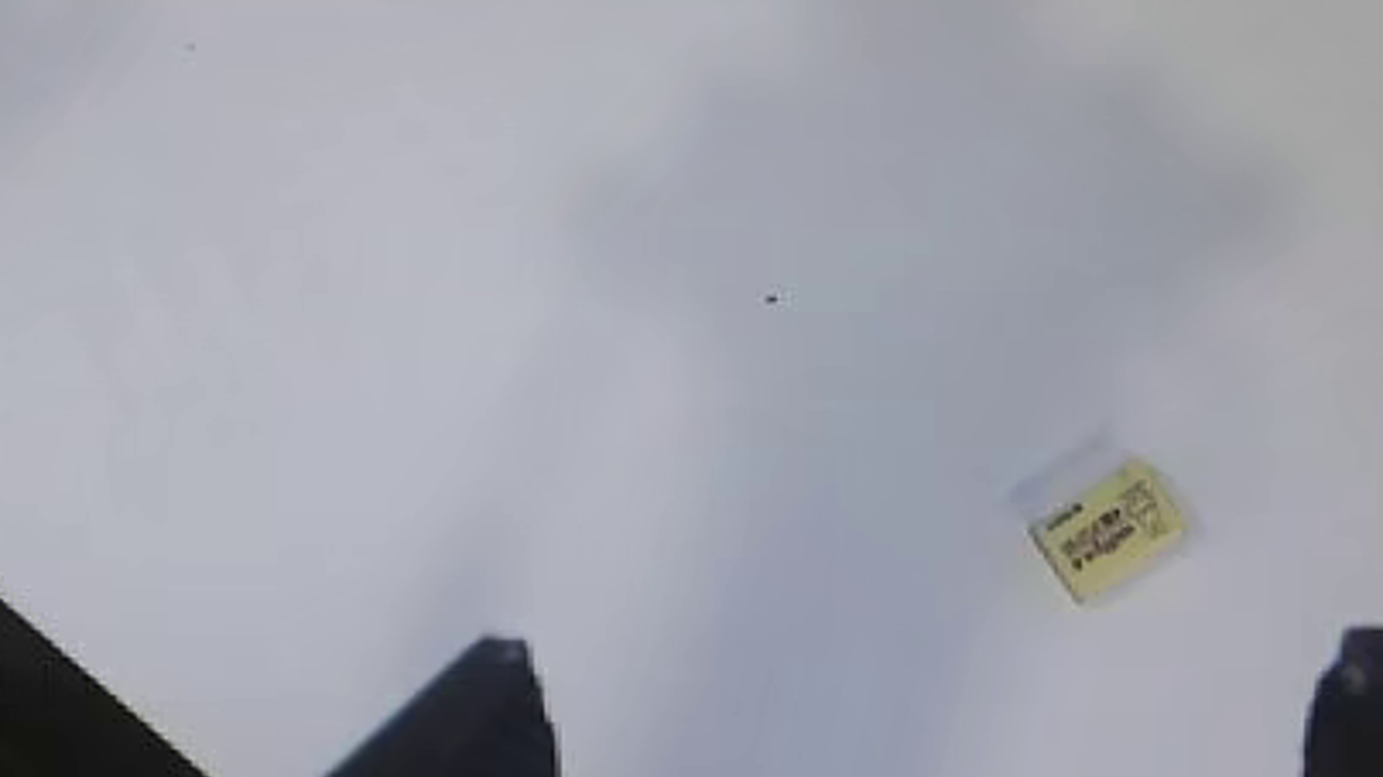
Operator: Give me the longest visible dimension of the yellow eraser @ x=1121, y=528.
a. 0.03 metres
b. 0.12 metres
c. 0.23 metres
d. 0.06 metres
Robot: a.
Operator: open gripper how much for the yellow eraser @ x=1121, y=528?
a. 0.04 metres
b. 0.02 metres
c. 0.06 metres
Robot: b.
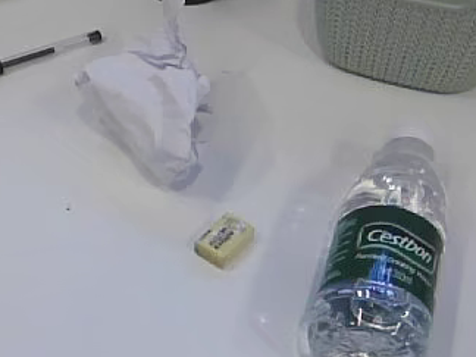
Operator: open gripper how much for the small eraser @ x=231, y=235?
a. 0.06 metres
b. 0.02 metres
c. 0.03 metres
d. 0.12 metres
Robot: c.
